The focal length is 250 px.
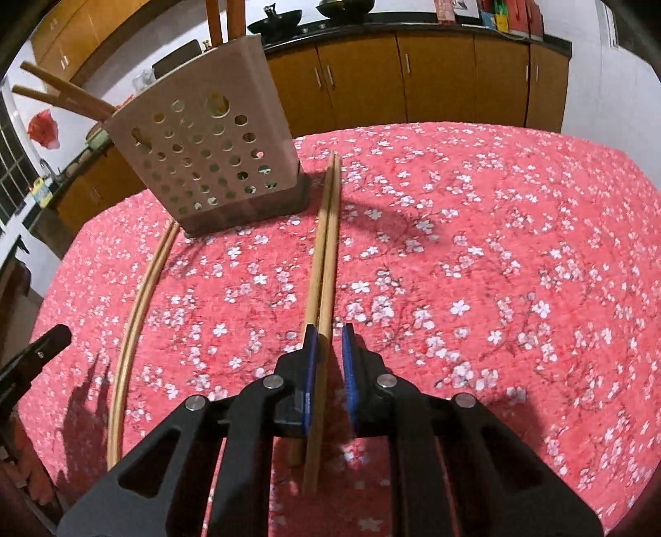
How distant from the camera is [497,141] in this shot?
0.23 metres

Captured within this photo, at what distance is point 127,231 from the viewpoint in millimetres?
283

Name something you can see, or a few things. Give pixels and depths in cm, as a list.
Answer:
- beige perforated utensil holder (206, 157): 15.8 cm

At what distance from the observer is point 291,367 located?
0.09 m

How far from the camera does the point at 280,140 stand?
0.530 feet

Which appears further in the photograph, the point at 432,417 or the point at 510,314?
the point at 510,314

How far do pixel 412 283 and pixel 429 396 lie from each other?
81 mm

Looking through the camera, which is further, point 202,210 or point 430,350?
point 202,210

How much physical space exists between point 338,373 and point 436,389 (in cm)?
5.0

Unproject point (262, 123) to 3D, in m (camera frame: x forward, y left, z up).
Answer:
(0.143, 0.044, 0.094)

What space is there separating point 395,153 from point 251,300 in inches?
7.64

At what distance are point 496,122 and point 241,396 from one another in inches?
66.13

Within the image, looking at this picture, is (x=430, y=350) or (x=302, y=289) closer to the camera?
(x=430, y=350)

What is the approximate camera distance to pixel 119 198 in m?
1.28

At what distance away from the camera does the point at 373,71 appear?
0.94 metres

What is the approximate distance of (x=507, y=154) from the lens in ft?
0.68

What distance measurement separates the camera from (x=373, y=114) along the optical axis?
1.14 meters

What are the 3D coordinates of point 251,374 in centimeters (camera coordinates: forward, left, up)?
(13.1, 4.4, -6.0)
